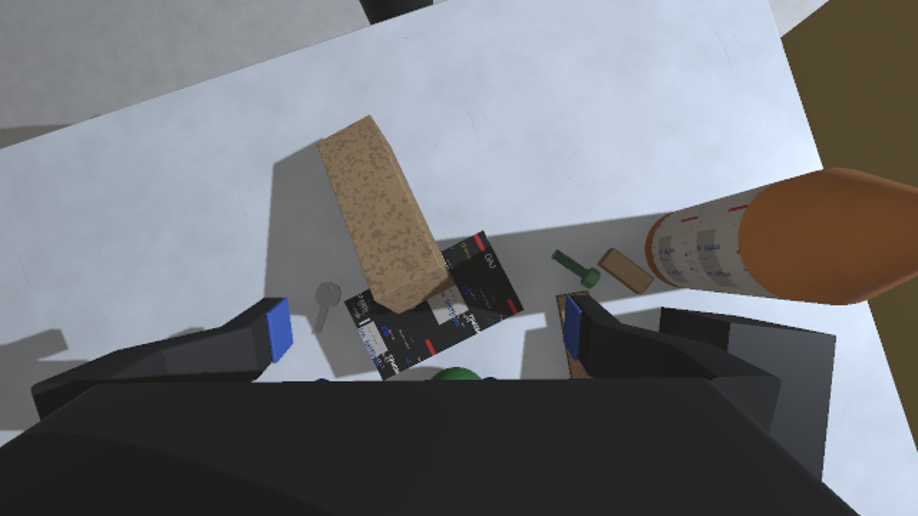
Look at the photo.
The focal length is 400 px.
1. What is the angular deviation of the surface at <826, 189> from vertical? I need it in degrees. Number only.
26
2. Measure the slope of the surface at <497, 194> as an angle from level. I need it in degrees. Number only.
0
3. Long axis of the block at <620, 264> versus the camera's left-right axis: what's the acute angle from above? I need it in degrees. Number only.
38
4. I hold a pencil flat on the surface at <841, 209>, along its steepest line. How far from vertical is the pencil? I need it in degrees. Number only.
27
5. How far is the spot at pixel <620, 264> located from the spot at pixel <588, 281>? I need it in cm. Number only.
3
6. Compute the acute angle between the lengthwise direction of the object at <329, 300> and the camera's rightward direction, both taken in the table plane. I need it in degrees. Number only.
72
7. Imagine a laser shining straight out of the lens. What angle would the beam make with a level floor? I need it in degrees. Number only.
86
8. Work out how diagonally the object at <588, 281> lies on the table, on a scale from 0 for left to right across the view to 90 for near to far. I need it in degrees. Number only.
35
